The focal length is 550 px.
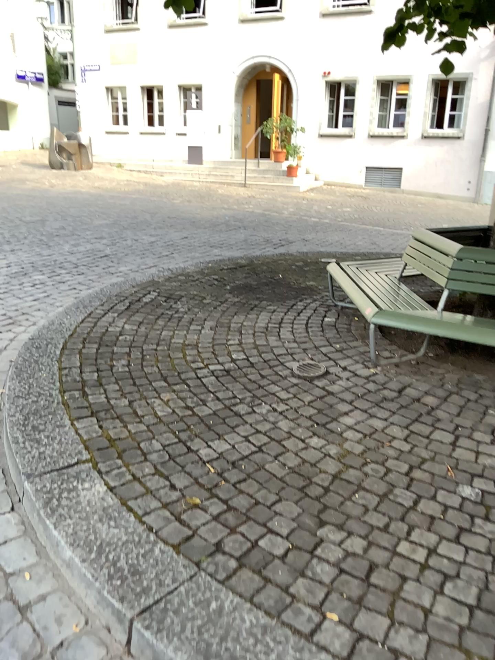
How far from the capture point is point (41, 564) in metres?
1.85

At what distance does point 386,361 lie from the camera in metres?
3.46

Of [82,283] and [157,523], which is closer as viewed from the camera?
[157,523]

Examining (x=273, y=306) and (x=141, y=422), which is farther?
(x=273, y=306)

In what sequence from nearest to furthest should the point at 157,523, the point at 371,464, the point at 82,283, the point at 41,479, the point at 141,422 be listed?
the point at 157,523
the point at 41,479
the point at 371,464
the point at 141,422
the point at 82,283

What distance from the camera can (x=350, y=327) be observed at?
13.4 feet

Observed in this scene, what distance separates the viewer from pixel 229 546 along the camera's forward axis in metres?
1.85

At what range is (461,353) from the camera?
370 centimetres

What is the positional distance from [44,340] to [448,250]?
2.67 m

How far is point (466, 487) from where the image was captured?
88.5 inches

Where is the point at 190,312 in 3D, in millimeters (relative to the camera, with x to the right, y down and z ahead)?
(-461, -128, 4352)

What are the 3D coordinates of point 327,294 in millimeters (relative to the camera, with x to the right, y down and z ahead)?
(717, -310, 4961)

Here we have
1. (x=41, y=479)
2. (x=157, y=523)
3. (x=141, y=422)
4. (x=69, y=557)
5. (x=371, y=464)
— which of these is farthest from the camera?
(x=141, y=422)

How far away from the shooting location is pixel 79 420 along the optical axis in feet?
8.54

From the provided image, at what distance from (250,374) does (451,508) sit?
145 centimetres

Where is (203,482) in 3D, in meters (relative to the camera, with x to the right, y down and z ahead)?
(-0.18, 0.62, 2.20)

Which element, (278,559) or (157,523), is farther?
(157,523)

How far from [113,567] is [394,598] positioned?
882 millimetres

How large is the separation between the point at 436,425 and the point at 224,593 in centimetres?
148

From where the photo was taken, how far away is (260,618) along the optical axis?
1565 mm

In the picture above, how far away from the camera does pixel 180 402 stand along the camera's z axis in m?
2.88

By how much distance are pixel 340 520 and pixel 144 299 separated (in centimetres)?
300

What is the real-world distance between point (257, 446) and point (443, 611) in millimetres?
1065
